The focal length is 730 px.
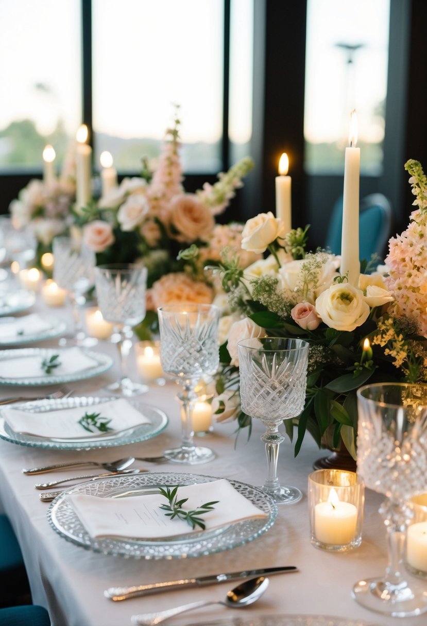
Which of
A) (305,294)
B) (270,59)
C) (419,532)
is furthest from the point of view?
(270,59)

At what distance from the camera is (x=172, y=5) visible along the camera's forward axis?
5.95m

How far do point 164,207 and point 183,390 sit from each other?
3.12 feet

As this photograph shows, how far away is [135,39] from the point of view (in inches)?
230

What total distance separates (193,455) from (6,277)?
79.3 inches

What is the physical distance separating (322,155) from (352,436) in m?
5.54

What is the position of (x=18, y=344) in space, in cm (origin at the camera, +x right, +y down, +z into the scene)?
(-56, 9, 209)

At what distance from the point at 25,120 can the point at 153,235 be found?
376cm

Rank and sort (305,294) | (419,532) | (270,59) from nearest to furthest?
(419,532), (305,294), (270,59)

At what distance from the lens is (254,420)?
1470 millimetres

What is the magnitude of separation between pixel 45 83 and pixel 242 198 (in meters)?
1.84

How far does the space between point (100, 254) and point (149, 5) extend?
4223 mm

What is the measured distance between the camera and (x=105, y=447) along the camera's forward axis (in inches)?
49.3

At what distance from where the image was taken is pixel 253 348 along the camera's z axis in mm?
1042

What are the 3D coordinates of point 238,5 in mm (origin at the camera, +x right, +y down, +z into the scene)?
(205, -2551, 6074)

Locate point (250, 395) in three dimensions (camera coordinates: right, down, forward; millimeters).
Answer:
(52, 117, 1042)

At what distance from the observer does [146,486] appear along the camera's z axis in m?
1.06

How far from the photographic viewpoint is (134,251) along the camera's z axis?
7.38 ft

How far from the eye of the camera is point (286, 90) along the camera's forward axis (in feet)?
18.3

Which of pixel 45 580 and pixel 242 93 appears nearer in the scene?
pixel 45 580

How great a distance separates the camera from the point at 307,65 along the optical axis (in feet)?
20.2

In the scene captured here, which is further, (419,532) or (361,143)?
(361,143)
